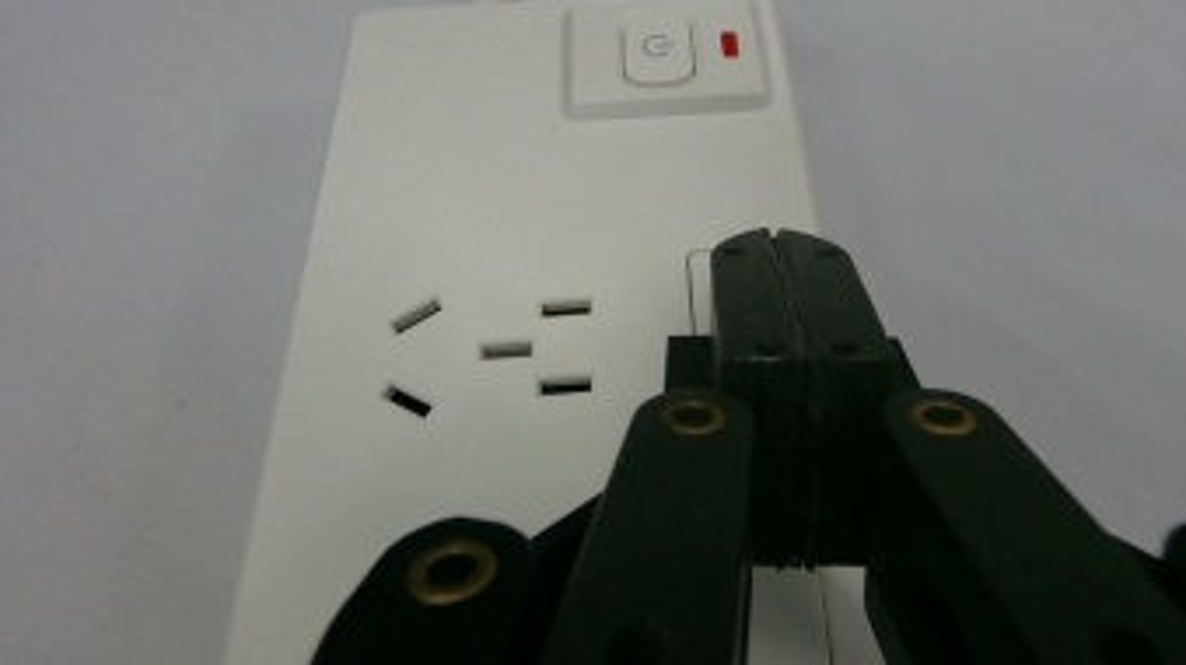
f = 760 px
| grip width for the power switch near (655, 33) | 0.013 m |
